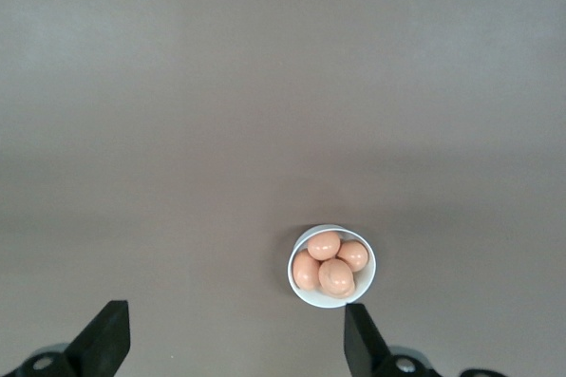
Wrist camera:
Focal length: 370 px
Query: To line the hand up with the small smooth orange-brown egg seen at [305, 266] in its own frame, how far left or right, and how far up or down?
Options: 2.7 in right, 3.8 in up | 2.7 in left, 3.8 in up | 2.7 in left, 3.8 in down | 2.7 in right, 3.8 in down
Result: 2.7 in right, 3.8 in down
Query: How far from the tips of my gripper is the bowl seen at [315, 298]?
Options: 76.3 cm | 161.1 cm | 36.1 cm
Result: 36.1 cm
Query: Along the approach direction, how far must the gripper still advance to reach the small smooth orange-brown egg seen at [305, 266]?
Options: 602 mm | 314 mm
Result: 314 mm
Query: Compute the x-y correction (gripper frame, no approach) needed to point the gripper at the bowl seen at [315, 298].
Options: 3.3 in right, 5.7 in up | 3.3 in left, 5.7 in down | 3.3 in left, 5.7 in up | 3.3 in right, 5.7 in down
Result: 3.3 in right, 5.7 in down
